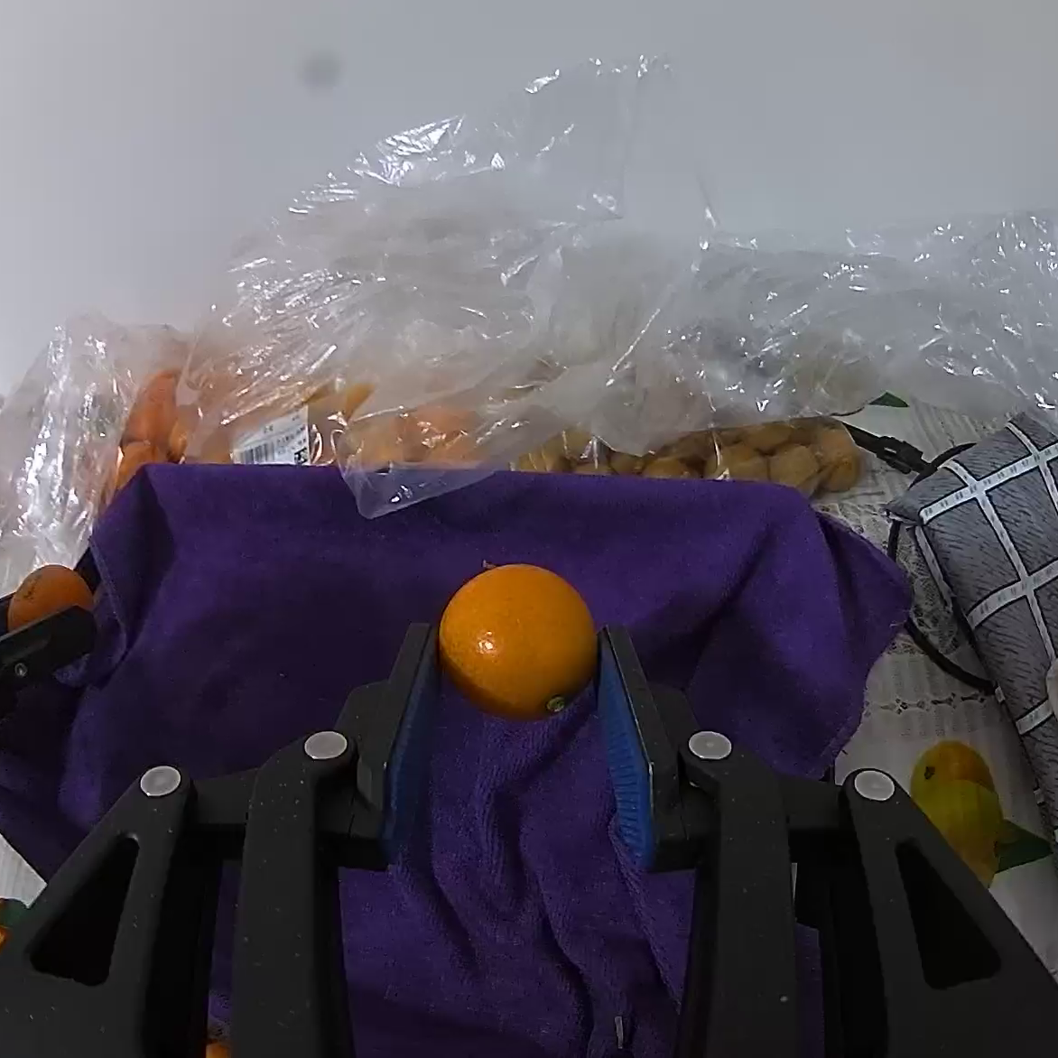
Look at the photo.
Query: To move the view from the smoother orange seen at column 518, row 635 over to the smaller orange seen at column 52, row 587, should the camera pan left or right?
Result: left
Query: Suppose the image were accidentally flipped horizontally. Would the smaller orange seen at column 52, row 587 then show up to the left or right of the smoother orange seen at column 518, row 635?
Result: right
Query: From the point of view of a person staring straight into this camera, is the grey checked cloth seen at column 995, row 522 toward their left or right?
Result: left
